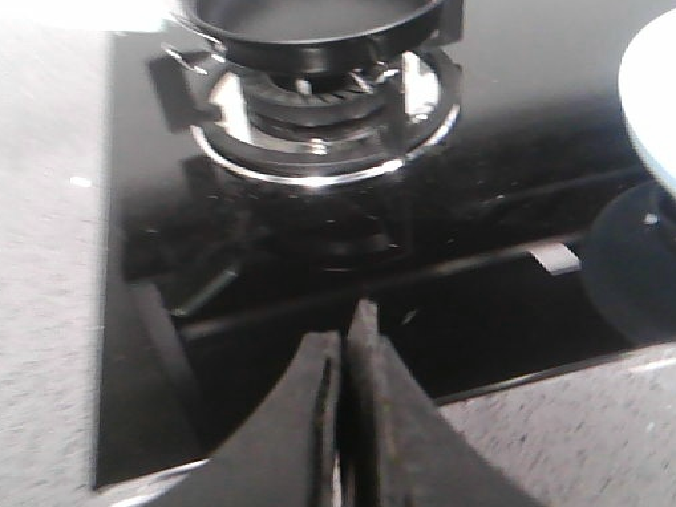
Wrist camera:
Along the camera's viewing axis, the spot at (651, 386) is 273 mm out.
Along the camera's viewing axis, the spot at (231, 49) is 349 mm out.
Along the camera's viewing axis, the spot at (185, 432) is 278 mm out.
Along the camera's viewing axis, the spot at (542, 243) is 333 mm out.
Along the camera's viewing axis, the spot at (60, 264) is 365 mm out.
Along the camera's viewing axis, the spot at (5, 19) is 605 mm out.
